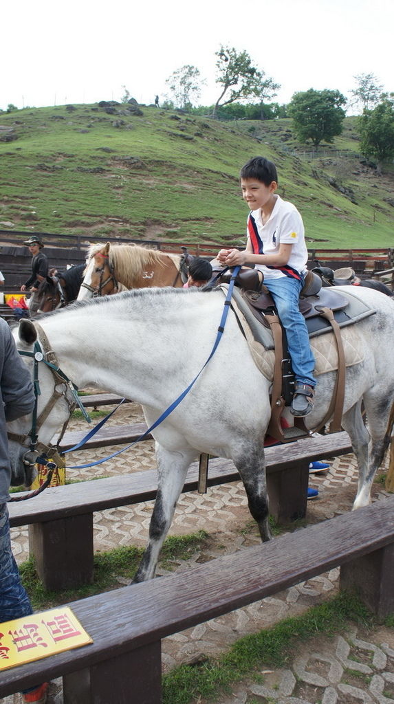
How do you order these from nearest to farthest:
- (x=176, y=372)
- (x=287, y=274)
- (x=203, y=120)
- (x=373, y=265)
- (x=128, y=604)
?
1. (x=128, y=604)
2. (x=176, y=372)
3. (x=287, y=274)
4. (x=373, y=265)
5. (x=203, y=120)

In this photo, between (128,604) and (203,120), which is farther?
(203,120)

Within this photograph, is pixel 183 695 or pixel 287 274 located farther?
pixel 287 274

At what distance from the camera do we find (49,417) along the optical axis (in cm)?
217

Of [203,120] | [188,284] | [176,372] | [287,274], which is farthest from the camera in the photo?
[203,120]

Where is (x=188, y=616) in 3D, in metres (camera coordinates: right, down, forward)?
(-0.04, 1.12, 2.02)

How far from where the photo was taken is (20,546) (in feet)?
12.5

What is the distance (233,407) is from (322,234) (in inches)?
1427

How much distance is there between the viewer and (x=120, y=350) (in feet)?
7.79

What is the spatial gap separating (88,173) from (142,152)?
8342mm

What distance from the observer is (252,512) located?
9.14 ft

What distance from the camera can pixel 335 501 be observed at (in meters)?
4.63

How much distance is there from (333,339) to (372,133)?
262 feet

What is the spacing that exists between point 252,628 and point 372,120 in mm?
81543

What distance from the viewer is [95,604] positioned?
6.78 feet

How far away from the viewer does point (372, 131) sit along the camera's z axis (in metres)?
71.4

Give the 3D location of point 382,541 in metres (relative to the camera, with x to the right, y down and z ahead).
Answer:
(1.08, 1.10, 2.76)

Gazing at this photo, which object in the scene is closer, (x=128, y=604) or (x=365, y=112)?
(x=128, y=604)

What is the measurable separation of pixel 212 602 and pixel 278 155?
6768 cm

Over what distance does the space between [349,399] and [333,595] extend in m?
1.31

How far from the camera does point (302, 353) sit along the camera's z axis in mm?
2756

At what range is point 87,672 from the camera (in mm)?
1936

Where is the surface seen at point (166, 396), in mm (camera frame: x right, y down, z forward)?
(-162, 233, 2492)
